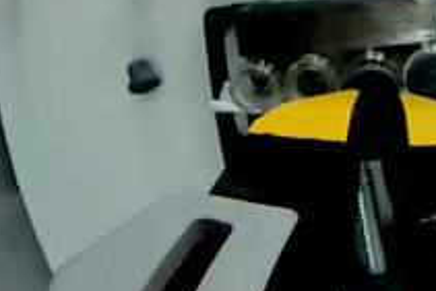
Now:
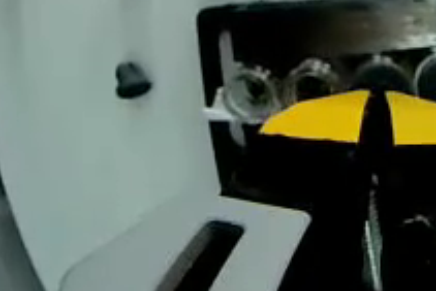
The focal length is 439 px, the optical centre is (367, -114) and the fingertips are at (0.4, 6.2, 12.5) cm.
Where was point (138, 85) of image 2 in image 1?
[149, 80]
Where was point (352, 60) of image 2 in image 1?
[348, 55]
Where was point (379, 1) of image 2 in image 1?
[372, 1]
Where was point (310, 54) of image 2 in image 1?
[309, 50]
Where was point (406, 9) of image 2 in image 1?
[396, 8]
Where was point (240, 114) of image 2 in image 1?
[245, 106]
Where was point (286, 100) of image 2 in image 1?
[287, 92]
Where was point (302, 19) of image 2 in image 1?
[302, 18]
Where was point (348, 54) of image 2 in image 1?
[344, 49]
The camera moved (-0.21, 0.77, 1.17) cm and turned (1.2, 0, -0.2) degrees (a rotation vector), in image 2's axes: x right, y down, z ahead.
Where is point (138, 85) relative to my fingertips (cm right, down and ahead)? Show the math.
Match in image 1: (149, 80)
Lens distortion: too large to triangulate
Depth by eye ≈ 17.3 cm
Right of the camera ≈ -10.9 cm
Down from the camera ≈ 9.5 cm
From the fingertips = (right, down, depth) - fingertips = (-10.9, 9.5, 17.3) - (0.4, 6.2, 12.5) = (-11.3, 3.3, 4.8) cm
Between the fingers? no
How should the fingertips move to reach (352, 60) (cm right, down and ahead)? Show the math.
Match in image 1: (348, 55)
Lens distortion: too large to triangulate
Depth by eye ≈ 14.2 cm
Right of the camera ≈ -0.5 cm
Down from the camera ≈ 6.0 cm
From the fingertips = (right, down, depth) - fingertips = (-0.5, 6.0, 14.2) - (0.4, 6.2, 12.5) = (-0.9, -0.2, 1.7) cm
Between the fingers? no
